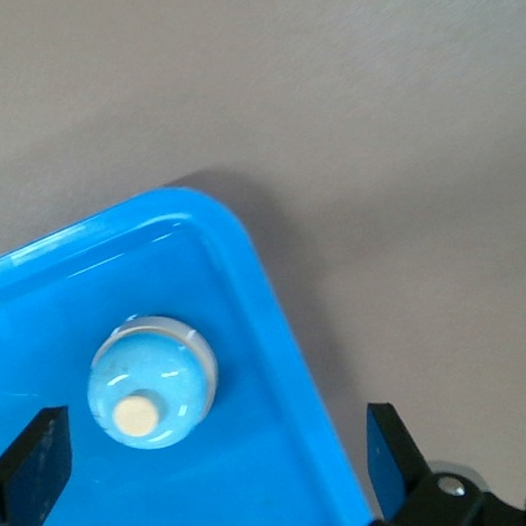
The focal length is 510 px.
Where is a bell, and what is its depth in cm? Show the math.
Location: (153, 381)
Edges: (103, 430), (198, 335)
Apparent size = √((198 − 103)² + (430 − 335)²) = 134 px
Real size ≈ 6.3 cm
Depth = focal length × real size / apparent size = 510 × 6.3 / 134 = 24.0 cm
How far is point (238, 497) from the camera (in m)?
0.281
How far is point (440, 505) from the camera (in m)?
0.098
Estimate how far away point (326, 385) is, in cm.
26.7
